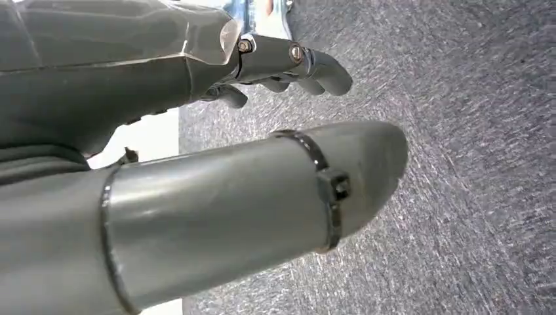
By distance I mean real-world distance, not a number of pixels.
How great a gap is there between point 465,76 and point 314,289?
0.613m

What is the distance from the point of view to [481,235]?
0.512 metres

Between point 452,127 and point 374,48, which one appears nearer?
point 452,127

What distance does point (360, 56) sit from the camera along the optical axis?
0.825 m

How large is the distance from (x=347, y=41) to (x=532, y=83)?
0.496 m

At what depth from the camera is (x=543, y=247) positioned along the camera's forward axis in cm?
45.1

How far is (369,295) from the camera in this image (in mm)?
633

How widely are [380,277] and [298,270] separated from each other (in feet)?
0.791

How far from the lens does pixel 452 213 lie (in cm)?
55.4

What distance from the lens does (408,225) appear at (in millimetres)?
610

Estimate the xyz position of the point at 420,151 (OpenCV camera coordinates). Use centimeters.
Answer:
(31.9, -1.8, 63.0)

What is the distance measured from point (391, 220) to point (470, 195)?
0.548ft

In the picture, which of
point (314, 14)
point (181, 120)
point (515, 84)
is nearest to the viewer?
point (515, 84)

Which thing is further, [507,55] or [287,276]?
[287,276]

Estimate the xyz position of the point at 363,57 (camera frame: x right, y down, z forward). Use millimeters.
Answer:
(248, -293, 815)

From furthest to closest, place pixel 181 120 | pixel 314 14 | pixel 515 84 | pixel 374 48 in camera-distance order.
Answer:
pixel 181 120
pixel 314 14
pixel 374 48
pixel 515 84

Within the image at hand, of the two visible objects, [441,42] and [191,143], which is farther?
[191,143]

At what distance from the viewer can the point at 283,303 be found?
0.798 metres

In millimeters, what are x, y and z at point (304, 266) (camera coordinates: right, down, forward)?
(75, 295, 779)

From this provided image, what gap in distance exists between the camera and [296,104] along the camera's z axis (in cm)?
97.7

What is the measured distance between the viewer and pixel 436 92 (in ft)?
2.087

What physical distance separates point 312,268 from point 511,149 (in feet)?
1.696

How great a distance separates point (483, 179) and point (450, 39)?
32.9cm
